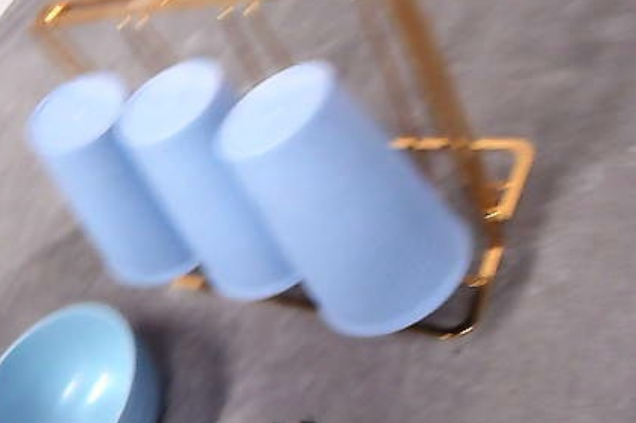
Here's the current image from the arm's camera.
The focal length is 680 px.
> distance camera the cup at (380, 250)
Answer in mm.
288
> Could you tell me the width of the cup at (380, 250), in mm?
67
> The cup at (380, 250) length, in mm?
124
